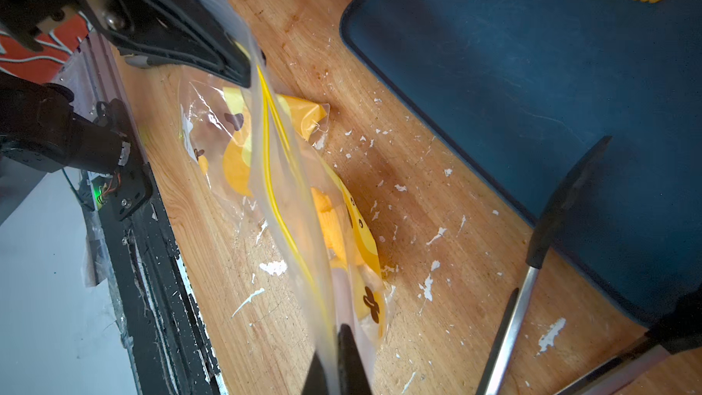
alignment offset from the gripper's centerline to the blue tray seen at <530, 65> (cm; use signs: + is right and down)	(17, -8)
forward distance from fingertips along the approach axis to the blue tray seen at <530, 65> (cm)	19
